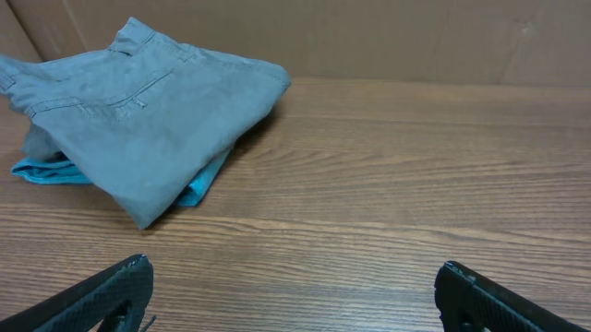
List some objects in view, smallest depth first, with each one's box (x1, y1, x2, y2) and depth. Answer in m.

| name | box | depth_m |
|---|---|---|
| blue denim garment | [11, 149, 230, 207] | 0.327 |
| blue denim garment | [0, 18, 290, 229] | 0.327 |

